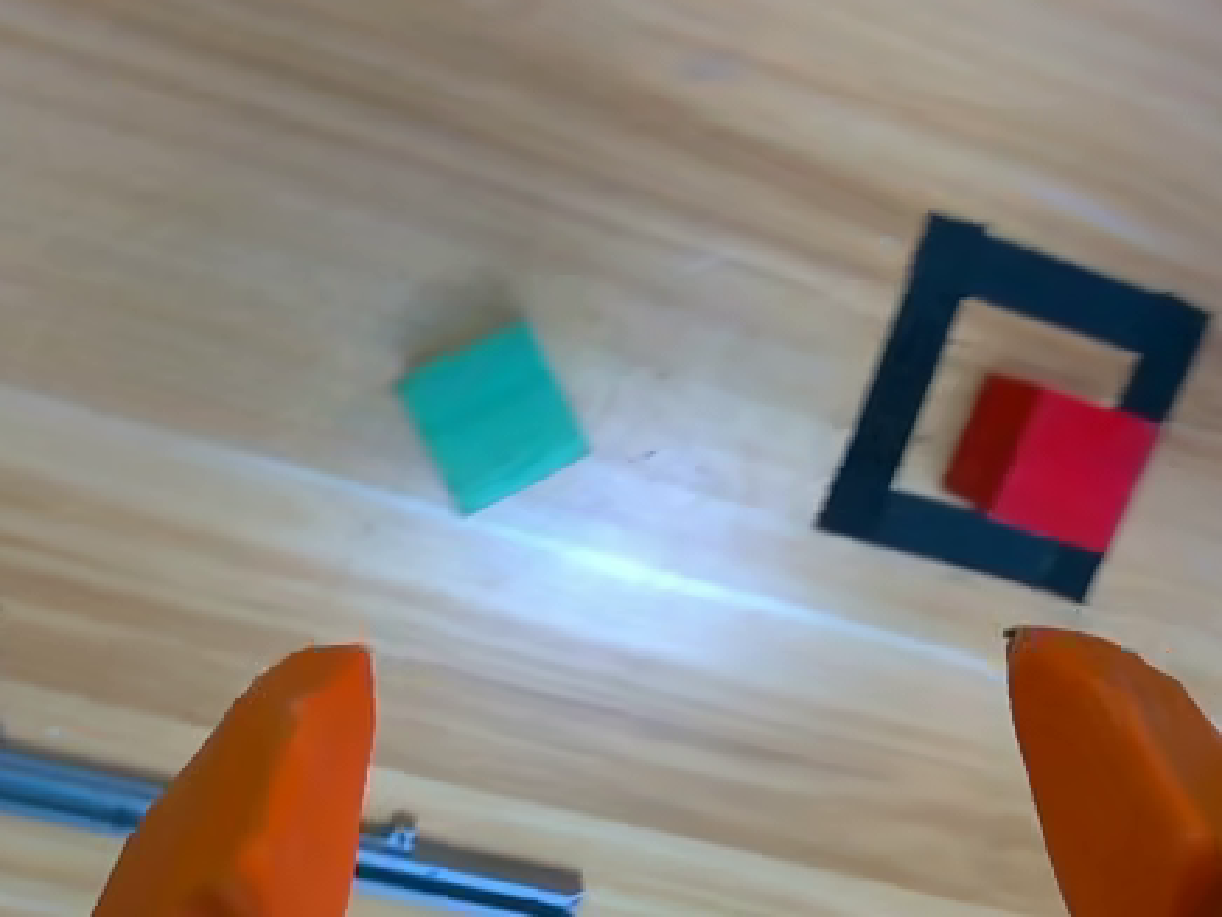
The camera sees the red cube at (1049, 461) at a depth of 31.8 cm.
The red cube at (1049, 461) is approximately 5.1 cm in width.
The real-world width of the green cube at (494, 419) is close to 3.9 cm.
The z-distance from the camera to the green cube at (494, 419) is 29.8 cm.
